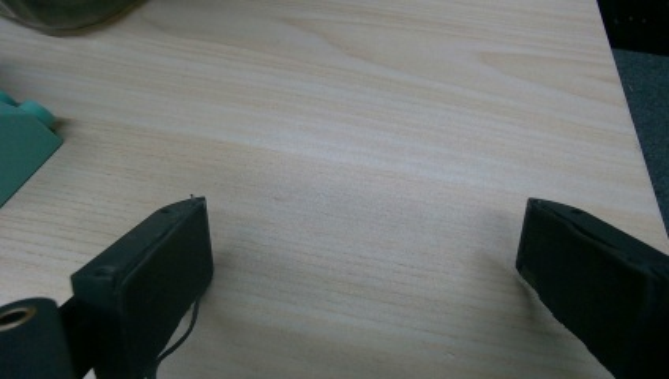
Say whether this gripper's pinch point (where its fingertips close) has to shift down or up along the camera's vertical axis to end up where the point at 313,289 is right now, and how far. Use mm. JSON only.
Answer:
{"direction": "down", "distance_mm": 20}

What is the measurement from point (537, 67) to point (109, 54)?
0.585ft

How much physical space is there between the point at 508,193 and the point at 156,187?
4.56 inches

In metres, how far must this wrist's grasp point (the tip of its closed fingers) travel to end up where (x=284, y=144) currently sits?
0.037

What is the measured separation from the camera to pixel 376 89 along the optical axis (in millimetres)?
134

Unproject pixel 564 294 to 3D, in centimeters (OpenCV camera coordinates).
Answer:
(5.1, 2.3, 7.4)

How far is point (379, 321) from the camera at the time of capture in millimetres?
93

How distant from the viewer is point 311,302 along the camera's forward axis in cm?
9.5

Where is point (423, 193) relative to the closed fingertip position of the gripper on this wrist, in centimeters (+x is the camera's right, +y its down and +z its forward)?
(2.1, -0.7, 0.0)

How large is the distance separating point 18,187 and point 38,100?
0.039 m

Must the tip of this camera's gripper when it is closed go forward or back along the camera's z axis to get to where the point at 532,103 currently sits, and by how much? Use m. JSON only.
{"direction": "forward", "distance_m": 0.021}

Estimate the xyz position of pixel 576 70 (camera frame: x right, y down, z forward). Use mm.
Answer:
(102, -51, 143)

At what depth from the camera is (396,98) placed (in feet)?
0.434

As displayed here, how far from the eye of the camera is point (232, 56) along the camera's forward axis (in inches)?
5.57

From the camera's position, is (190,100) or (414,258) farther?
(190,100)

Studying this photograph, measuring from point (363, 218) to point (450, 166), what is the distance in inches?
1.44

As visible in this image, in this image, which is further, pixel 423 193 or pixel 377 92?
pixel 377 92

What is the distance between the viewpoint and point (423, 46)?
14.7cm

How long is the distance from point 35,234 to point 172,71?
7.4 centimetres

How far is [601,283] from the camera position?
64 millimetres

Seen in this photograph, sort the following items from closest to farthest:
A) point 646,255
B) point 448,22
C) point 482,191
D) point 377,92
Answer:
point 646,255
point 482,191
point 377,92
point 448,22

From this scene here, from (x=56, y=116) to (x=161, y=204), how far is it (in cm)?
5.9

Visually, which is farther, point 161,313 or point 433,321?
point 433,321

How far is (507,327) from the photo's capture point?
0.305 ft

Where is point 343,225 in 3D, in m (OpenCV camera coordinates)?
(0.003, 0.011, 0.106)

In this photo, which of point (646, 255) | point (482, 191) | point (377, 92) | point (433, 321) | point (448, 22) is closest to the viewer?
point (646, 255)

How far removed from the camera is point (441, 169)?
0.385 feet
